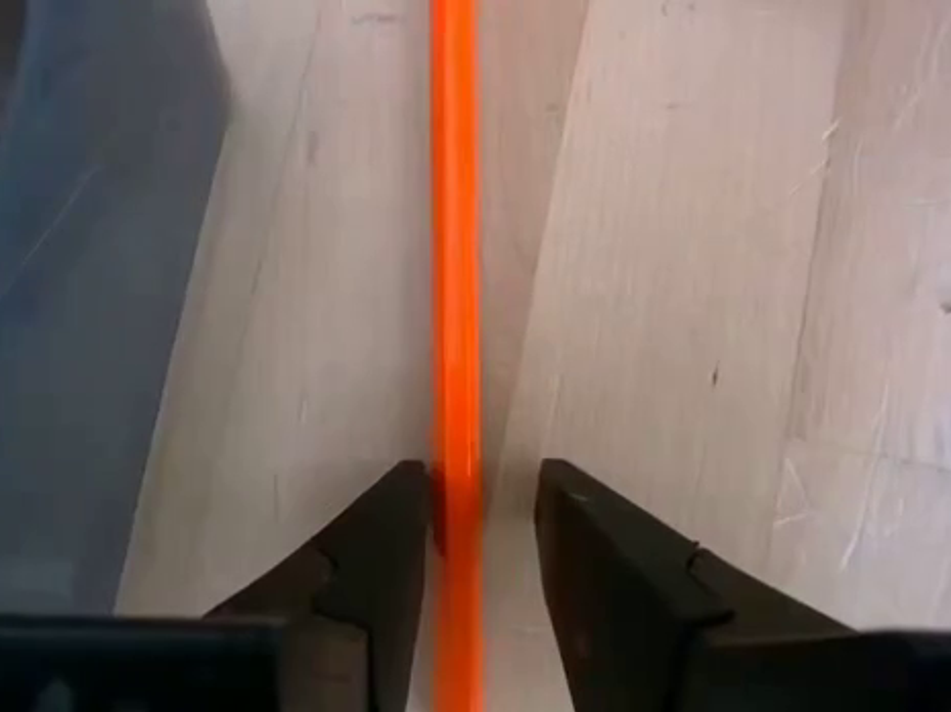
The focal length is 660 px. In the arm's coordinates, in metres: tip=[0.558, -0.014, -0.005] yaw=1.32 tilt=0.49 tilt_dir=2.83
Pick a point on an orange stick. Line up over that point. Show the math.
Orange stick: pixel (457, 318)
Spot straight below the gripper: (479, 489)
Offset right in the picture: about -0.005 m
Offset up in the picture: about 0.025 m
Picture right, in the arm's axes = (cos(yaw), sin(yaw)) = (cos(1.32), sin(1.32)) = (0.248, 0.969)
Picture up, in the arm's axes = (-sin(yaw), cos(yaw)) = (-0.969, 0.248)
Move = offset right * picture right + offset up * picture up = -0.005 * (0.248, 0.969) + 0.025 * (-0.969, 0.248) = (-0.025, 0.001) m
Target = tip + move = (0.558, -0.014) + (-0.025, 0.001) = (0.533, -0.013) m
Length of the move = sqrt((-0.025)^2 + 0.001^2) = 0.025 m
Already lined up (within 0.02 m)? 0.025 >= 0.02, so no
